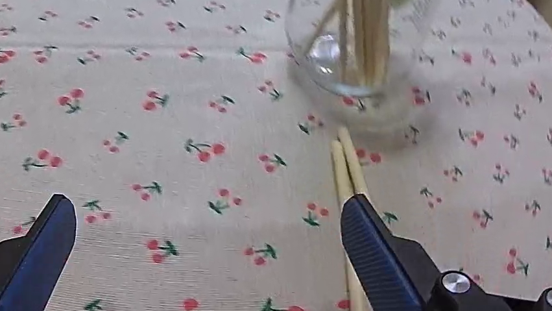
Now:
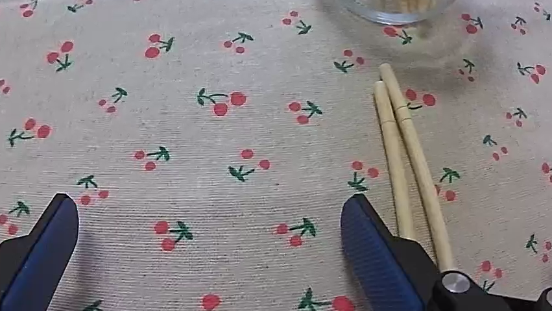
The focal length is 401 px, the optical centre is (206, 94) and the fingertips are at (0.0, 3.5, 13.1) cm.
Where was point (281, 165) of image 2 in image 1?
[251, 202]
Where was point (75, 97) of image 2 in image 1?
[83, 136]
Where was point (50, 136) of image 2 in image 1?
[61, 165]
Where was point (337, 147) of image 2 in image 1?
[296, 191]
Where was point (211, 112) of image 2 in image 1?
[196, 158]
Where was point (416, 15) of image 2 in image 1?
[372, 89]
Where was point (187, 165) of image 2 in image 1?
[175, 197]
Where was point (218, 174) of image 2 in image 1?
[200, 206]
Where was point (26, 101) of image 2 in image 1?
[40, 135]
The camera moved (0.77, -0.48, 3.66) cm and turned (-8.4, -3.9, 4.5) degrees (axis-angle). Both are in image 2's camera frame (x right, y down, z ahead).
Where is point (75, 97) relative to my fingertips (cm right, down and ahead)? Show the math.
In image 1: (83, 136)
Lens distortion: small
Corrected for the turn = (83, 136) rotated by (8.4, 3.9, -4.5) degrees = (114, 85)
Parallax in x = 114 - 75 = 39 px
Pixels from centre = 114 - 206 = -92 px
Depth = (focal length × move right - pixels from centre × move ahead) / parallax = (401 × 0.77 - (-92) × 3.66) / 39 = (308.77 - (-336.72)) / 39 = 645.49 / 39 = 16.6 cm
Right of the camera ≈ -5.6 cm
Down from the camera ≈ 0.1 cm
Offset = (right, down, depth) - fingertips = (-5.6, 0.1, 16.6) - (0.0, 3.5, 13.1) = (-5.6, -3.4, 3.5) cm
Would closing now pinch that exact spot? no
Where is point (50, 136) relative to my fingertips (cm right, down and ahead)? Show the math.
In image 1: (61, 165)
Lens distortion: small
Corrected for the turn = (61, 165) rotated by (8.4, 3.9, -4.5) degrees = (97, 114)
Parallax in x = 97 - 50 = 47 px
Pixels from centre = 97 - 206 = -109 px
Depth = (focal length × move right - pixels from centre × move ahead) / parallax = (401 × 0.77 - (-109) × 3.66) / 47 = (308.77 - (-398.94)) / 47 = 707.71 / 47 = 15.1 cm
Right of the camera ≈ -6.2 cm
Down from the camera ≈ 1.7 cm
Offset = (right, down, depth) - fingertips = (-6.2, 1.7, 15.1) - (0.0, 3.5, 13.1) = (-6.2, -1.8, 2.0) cm
Would closing now pinch that exact spot? no
